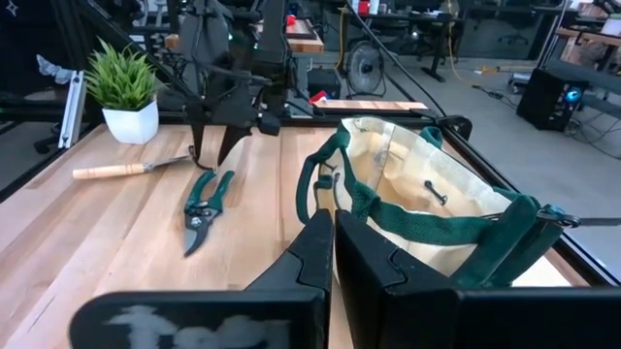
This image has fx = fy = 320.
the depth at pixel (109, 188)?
0.454 m
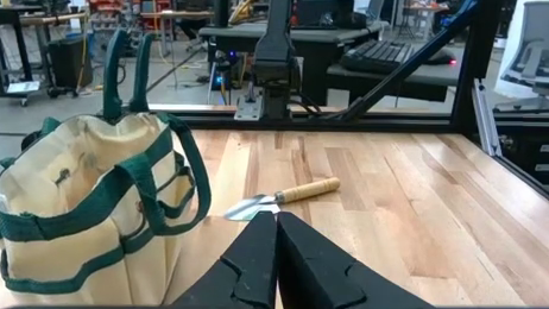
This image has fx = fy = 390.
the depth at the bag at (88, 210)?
0.222 m
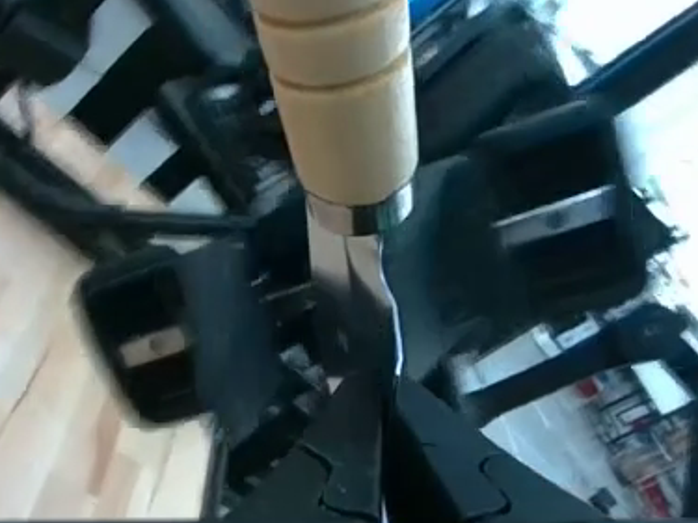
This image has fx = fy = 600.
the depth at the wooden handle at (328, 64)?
0.083 m
